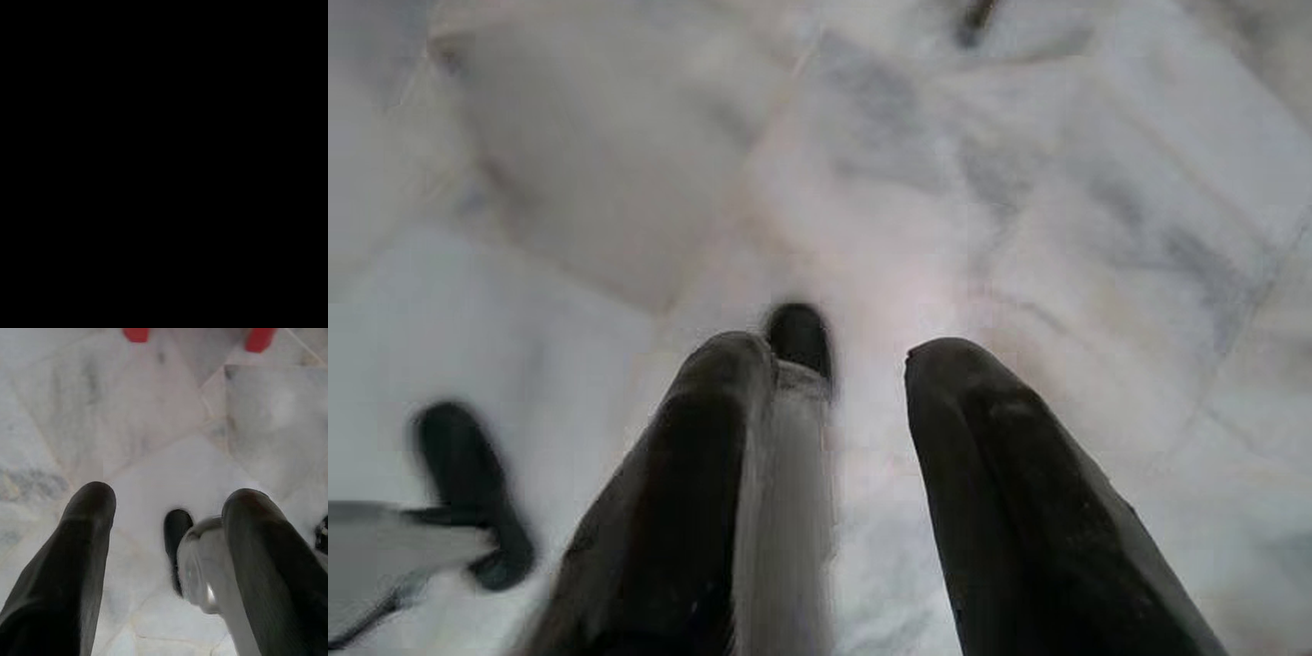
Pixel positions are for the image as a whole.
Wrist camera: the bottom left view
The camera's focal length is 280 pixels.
Input: At what distance from the camera does the surface at (181, 496) appear? No need to be exact.
Output: ~65 cm
Input: What distance separates the surface at (129, 614) from the camera? No need to be exact.
Output: ~64 cm
Input: How far from the camera would you say the marble floor at (31, 430) is? No need to be exact.
Output: ~64 cm
Input: How long would a straight line from the surface at (93, 455) to the marble floor at (31, 430) be? No need to be exact.
Output: ~16 cm
Input: Find out if the surface at (162, 615) is farther than 100 cm from the camera
(yes/no)
Output: no
Input: Find out if the surface at (252, 386) is farther than 100 cm from the camera
(yes/no)
Output: no
